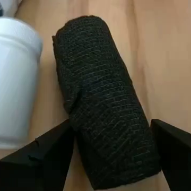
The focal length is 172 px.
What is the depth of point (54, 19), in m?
0.151
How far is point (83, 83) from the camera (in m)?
0.089
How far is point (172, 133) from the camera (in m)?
0.081
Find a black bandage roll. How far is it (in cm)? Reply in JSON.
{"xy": [102, 101], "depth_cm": 8.5}
